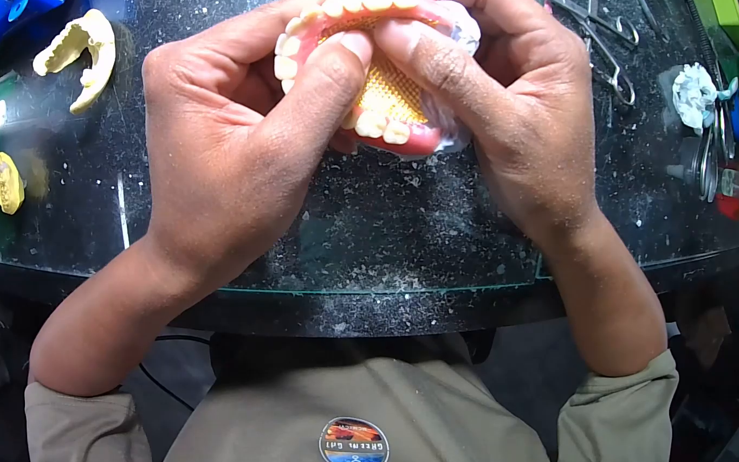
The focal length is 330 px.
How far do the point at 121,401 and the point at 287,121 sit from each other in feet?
0.791

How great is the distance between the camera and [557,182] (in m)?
0.109

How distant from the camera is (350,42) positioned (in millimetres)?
101

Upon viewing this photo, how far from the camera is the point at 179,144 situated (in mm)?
83

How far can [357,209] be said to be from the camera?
7.52 inches

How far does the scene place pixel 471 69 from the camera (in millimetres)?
98

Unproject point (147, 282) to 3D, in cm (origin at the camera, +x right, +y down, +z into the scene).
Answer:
(-8.8, 2.2, 11.1)

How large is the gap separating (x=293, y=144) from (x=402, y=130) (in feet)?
0.141

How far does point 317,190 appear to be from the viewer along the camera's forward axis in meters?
0.185

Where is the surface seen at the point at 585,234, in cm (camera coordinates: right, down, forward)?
(10.0, 0.3, 13.0)

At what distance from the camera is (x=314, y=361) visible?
11.39 inches

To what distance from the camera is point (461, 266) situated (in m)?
0.209

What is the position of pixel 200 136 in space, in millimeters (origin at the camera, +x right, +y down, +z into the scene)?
(-48, -27, 85)

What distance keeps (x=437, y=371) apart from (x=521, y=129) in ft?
0.797

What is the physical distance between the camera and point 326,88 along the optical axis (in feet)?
0.292
